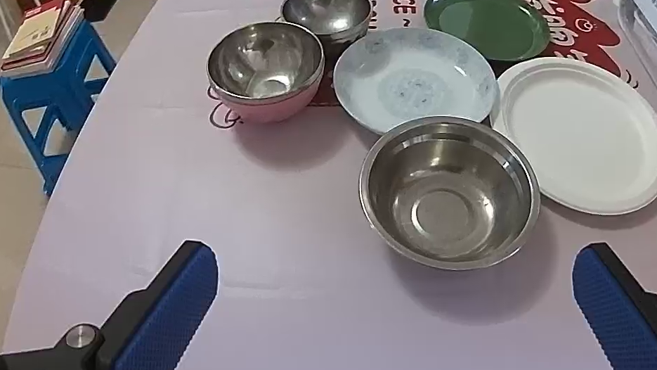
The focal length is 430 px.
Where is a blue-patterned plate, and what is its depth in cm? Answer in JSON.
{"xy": [414, 80], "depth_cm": 50.0}
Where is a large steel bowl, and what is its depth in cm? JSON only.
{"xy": [449, 193], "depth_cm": 40.6}
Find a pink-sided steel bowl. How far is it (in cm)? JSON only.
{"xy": [266, 69], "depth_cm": 45.4}
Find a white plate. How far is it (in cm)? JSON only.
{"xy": [586, 136], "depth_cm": 46.3}
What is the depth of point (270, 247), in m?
0.361
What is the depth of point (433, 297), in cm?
34.0
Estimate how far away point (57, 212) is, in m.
0.357
